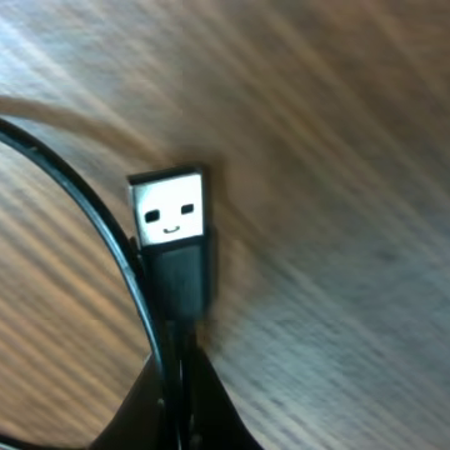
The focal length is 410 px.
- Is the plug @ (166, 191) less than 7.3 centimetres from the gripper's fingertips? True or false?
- true
